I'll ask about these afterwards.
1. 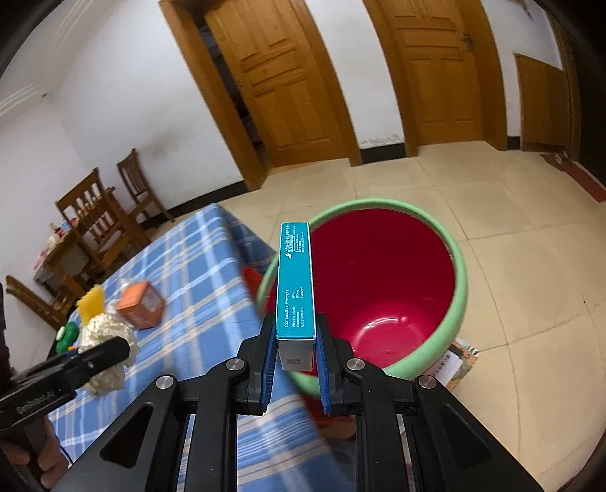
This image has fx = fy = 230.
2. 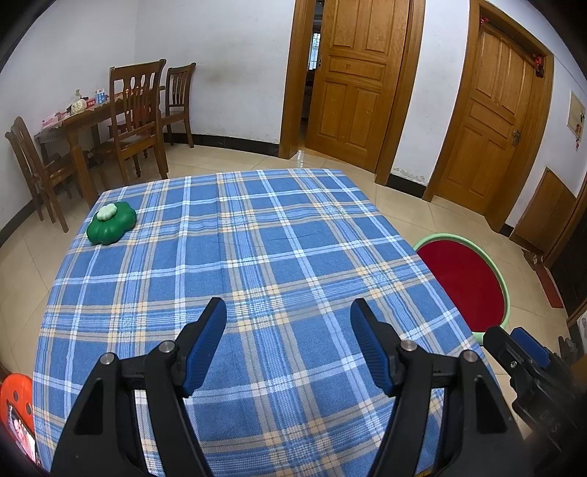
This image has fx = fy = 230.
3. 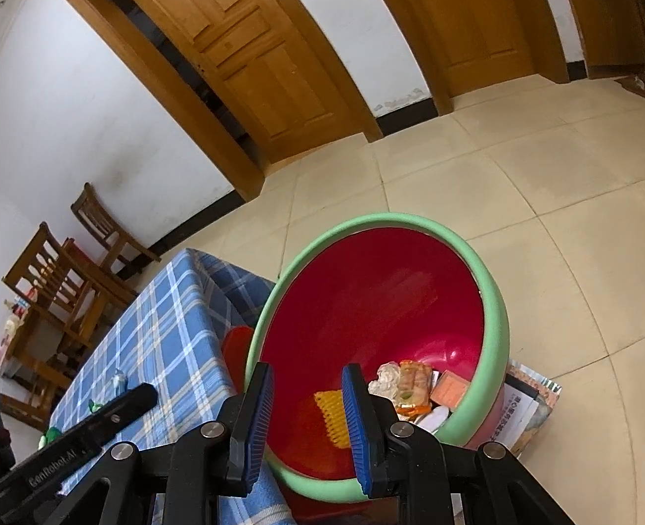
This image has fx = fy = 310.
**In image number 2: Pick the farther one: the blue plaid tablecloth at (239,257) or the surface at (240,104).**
It would be the surface at (240,104).

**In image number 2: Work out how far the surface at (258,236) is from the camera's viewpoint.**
0.31 meters or so.

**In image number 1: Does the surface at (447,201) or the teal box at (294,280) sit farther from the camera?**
The surface at (447,201) lies farther out.

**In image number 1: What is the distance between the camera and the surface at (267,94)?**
I'd estimate 1.64 meters.

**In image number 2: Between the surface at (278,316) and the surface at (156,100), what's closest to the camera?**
The surface at (278,316) is nearer the lens.

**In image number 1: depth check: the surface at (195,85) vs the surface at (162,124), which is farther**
The surface at (162,124), by depth.

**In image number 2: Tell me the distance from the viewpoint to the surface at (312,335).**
Estimated at 0.21 meters.

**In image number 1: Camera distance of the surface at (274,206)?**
It's roughly 1.60 meters from the lens.

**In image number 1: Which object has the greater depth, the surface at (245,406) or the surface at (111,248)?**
It's the surface at (111,248).

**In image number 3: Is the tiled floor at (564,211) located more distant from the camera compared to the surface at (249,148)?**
No.

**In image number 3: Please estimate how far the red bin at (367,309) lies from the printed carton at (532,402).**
My estimate is 0.26 meters.

